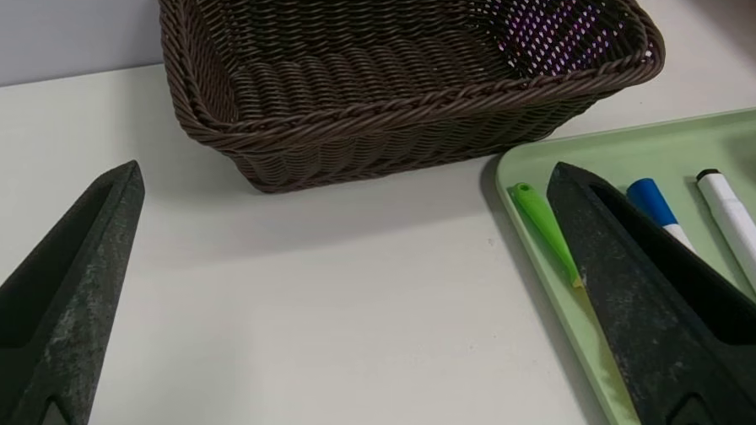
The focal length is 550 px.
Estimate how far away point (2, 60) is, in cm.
46.1
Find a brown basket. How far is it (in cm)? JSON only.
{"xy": [404, 35], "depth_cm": 47.2}
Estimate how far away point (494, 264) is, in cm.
34.9
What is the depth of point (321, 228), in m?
0.37
